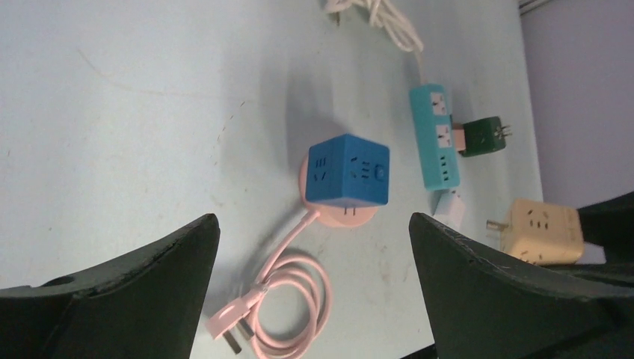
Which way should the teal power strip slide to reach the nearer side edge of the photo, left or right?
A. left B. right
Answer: B
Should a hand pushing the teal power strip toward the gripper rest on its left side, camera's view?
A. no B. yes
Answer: A
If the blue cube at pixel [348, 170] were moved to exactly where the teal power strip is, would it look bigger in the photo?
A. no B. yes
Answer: A
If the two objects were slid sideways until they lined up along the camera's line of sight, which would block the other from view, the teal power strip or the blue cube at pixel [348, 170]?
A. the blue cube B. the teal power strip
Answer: A
